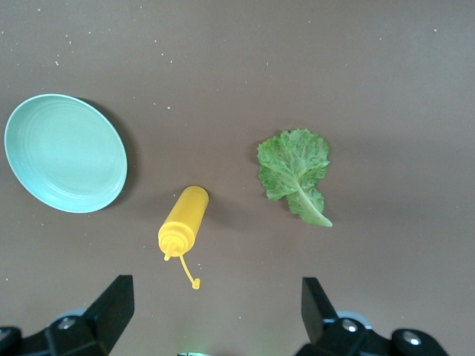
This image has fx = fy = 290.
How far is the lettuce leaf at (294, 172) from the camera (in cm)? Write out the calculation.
Actual size ≈ 13.6 cm
Edges: (292, 131), (296, 213)
Size in the image = sqrt((296 - 292)^2 + (213 - 131)^2) = 82 px
Depth = focal length * actual size / size in the image = 290 * 13.6 / 82 = 48.1 cm
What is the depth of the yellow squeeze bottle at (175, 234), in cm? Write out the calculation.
Actual size ≈ 4.8 cm
Edges: (158, 233), (195, 237)
Size in the image = sqrt((195 - 158)^2 + (237 - 233)^2) = 37 px
Depth = focal length * actual size / size in the image = 290 * 4.8 / 37 = 37.6 cm
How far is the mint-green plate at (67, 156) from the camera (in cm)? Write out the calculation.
Actual size ≈ 20.0 cm
Edges: (18, 106), (113, 200)
Size in the image = sqrt((113 - 18)^2 + (200 - 106)^2) = 134 px
Depth = focal length * actual size / size in the image = 290 * 20.0 / 134 = 43.3 cm
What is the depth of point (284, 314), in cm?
58.2
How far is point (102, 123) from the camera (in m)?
0.452
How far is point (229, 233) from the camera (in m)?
0.521
